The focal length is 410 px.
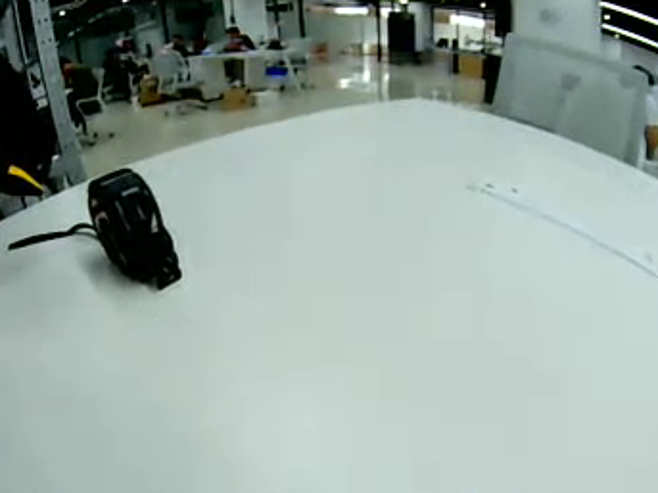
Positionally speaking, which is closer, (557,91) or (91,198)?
(91,198)

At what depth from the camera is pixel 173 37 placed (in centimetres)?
514.3

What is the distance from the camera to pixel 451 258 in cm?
33.9

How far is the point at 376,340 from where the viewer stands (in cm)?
25.4

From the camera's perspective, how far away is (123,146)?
3359mm

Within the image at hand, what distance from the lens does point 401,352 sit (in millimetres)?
243

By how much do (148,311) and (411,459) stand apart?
21.9cm

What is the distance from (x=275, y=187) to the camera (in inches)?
19.09

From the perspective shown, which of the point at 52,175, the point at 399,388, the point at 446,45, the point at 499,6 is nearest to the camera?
the point at 399,388

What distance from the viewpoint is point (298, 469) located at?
0.568 feet

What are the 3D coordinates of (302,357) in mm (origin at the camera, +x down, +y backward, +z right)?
(68, -241, -16)

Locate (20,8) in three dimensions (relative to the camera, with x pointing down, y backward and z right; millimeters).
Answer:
(-914, -948, -1021)

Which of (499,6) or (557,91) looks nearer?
(557,91)

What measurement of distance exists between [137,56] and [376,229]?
6.04 metres

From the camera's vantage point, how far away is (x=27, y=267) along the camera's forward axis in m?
0.35

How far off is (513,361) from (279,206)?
28.9 centimetres

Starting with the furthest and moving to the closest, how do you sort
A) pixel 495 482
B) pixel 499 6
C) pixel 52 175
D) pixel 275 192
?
pixel 499 6, pixel 52 175, pixel 275 192, pixel 495 482

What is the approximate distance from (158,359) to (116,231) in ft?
0.45

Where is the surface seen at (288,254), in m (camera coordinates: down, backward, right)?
(0.007, -0.349, -0.035)

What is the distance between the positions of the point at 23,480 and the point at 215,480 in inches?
4.60

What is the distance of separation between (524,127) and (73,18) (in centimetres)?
635.9

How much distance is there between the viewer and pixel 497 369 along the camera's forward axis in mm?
228

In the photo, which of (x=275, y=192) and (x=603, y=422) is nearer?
(x=603, y=422)
